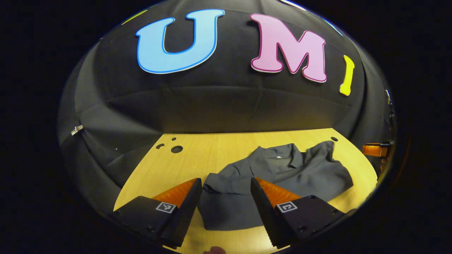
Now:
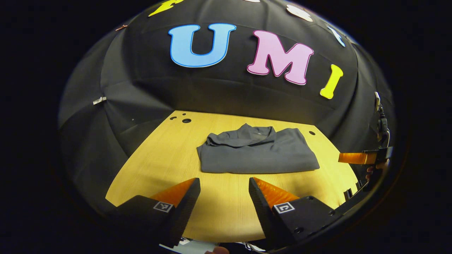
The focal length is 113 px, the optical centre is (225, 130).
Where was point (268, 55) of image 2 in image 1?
[277, 43]
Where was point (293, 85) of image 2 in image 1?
[313, 83]
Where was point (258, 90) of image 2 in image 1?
[270, 95]
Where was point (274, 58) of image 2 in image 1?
[285, 47]
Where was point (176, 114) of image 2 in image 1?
[164, 140]
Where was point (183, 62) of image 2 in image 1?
[156, 68]
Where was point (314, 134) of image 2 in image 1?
[336, 140]
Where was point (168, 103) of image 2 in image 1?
[152, 126]
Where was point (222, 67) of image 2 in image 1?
[215, 67]
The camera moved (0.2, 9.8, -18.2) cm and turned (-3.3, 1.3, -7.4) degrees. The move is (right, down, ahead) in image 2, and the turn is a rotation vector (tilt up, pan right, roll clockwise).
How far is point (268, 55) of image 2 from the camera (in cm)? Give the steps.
Same point in image 1: (277, 43)
Lens distortion: too large to triangulate
Estimated depth ≈ 41.4 cm
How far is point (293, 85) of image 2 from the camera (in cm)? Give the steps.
Same point in image 1: (313, 83)
Lens distortion: too large to triangulate
Estimated depth ≈ 51.7 cm
